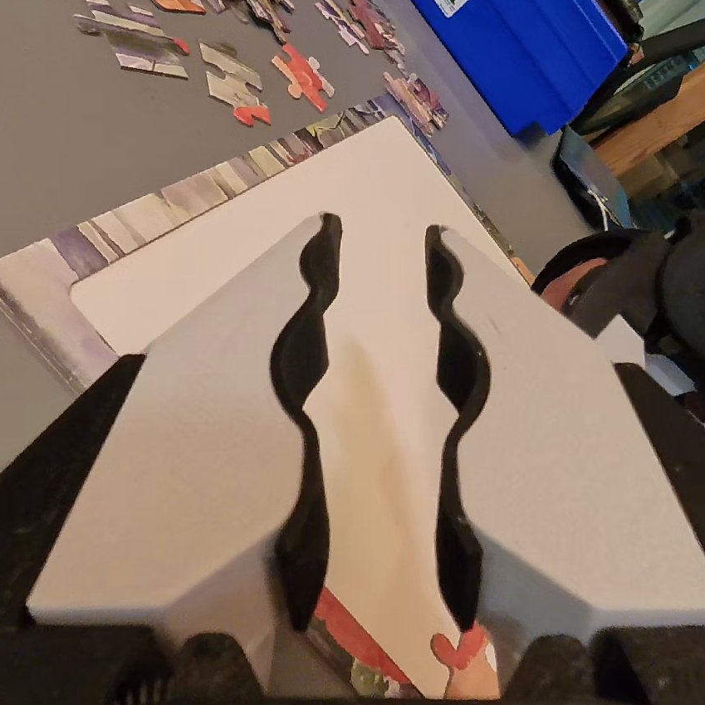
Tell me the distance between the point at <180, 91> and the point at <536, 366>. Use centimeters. 20.7
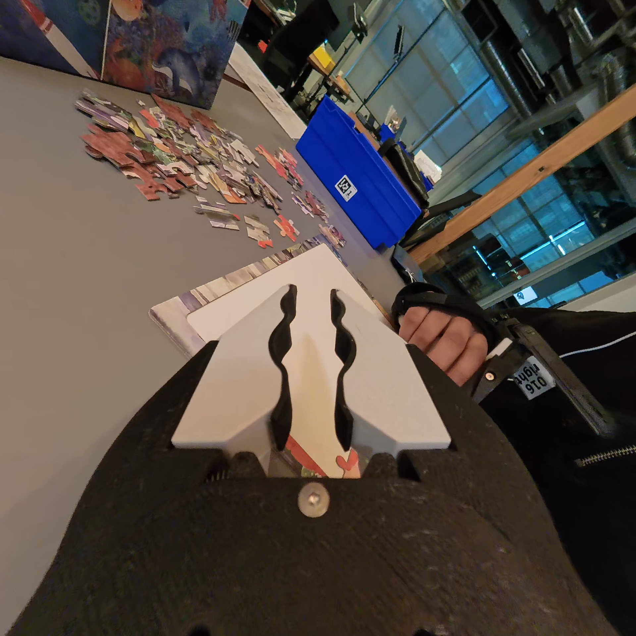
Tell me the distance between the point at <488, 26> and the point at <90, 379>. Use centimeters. 633.0
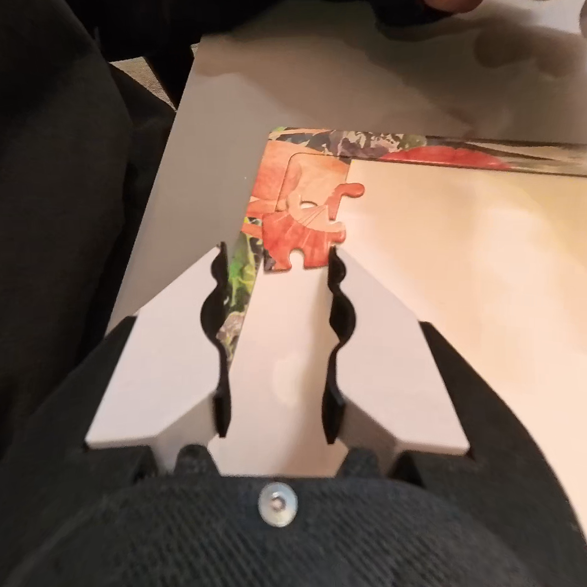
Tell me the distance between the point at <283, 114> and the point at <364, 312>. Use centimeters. 14.2
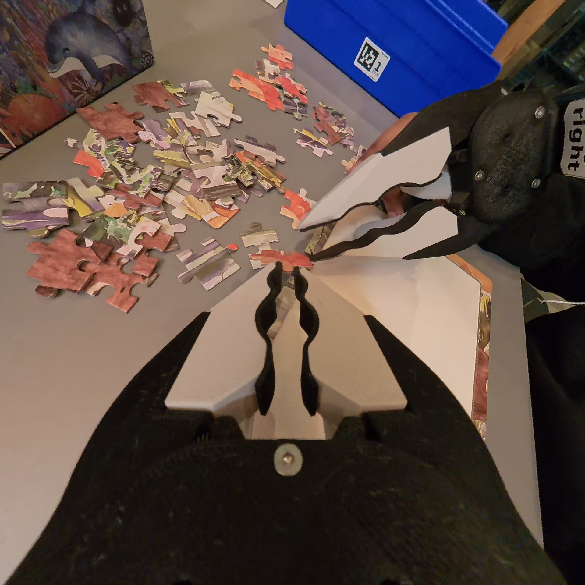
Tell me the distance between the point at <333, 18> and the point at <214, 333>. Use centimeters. 43.7
